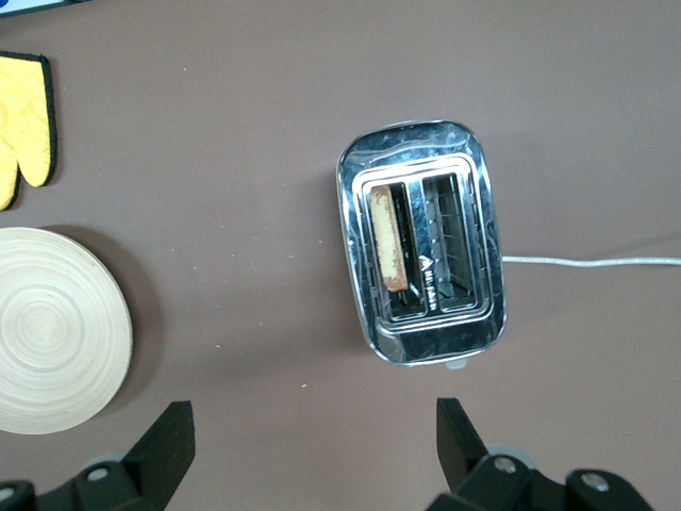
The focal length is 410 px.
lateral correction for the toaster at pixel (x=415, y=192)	Right
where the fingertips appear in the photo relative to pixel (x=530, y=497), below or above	Above
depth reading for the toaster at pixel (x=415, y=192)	41 centimeters
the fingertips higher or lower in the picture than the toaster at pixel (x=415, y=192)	Lower
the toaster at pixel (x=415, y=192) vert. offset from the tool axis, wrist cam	Up by 10 centimeters
